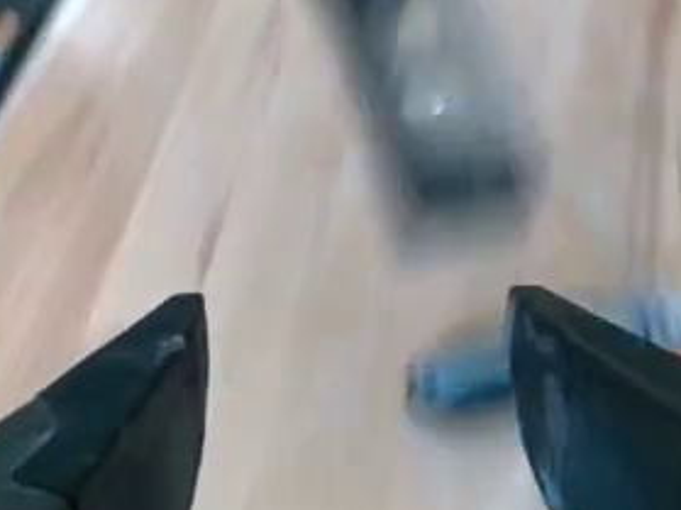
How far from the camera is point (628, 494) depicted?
8.1 centimetres

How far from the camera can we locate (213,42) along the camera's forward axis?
38.8cm

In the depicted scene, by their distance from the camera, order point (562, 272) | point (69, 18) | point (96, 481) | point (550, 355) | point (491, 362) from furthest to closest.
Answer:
point (69, 18) > point (562, 272) > point (491, 362) > point (550, 355) > point (96, 481)

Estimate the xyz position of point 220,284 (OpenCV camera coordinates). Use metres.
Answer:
(-0.049, 0.011, 0.319)

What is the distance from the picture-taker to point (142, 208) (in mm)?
345

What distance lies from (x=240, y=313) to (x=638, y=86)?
0.188 meters

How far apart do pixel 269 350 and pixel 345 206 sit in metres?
0.068

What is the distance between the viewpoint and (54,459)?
6.1 centimetres

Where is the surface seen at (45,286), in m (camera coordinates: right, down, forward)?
(-0.127, 0.013, 0.332)

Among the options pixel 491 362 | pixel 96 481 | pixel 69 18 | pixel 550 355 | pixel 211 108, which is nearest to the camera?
pixel 96 481

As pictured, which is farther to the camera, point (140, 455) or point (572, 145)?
point (572, 145)

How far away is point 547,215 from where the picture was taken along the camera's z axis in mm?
311

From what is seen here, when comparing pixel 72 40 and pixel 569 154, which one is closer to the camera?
pixel 569 154

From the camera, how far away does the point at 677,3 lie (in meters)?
0.352

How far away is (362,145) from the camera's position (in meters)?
0.342

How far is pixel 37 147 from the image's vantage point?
1.225 ft

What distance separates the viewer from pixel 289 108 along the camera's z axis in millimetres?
359

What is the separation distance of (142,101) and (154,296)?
109 millimetres

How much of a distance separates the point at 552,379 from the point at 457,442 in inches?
7.29

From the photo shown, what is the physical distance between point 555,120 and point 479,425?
13.3 cm

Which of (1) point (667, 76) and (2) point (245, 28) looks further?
(2) point (245, 28)

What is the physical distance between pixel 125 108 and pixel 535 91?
0.626 ft

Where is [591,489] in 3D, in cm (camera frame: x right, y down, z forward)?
(2.7, 2.5, 8.8)
